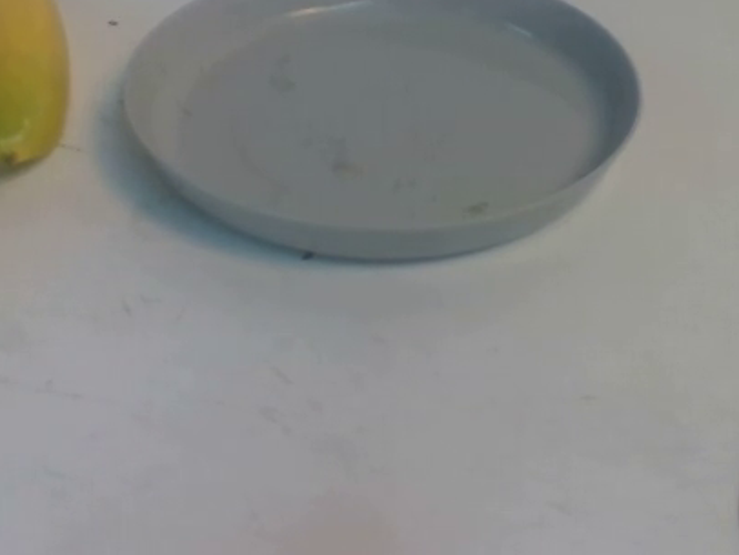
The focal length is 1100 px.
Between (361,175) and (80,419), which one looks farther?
(361,175)

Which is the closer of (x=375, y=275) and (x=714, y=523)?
(x=714, y=523)

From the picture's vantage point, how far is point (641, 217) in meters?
0.38

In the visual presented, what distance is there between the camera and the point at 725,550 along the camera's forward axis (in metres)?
0.28

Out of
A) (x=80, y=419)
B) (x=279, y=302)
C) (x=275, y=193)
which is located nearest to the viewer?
(x=80, y=419)

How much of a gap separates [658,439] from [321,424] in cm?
9.4

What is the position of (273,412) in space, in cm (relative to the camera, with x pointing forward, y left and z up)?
(31.4, 2.7, -3.8)

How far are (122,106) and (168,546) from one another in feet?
0.59

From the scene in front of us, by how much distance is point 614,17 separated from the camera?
1.628ft

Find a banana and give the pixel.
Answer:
(13, 31)

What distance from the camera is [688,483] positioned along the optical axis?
0.29 m

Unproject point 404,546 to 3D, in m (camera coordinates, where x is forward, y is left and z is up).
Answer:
(0.280, -0.009, -0.068)

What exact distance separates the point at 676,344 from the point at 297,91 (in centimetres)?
18.4

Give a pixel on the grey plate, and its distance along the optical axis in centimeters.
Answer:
[390, 113], 42.6 centimeters

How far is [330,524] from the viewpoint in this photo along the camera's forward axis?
0.28 metres

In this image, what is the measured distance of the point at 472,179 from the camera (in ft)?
1.29

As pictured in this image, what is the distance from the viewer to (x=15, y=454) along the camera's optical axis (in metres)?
0.30

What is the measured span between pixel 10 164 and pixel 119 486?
0.14m

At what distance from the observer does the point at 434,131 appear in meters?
0.42
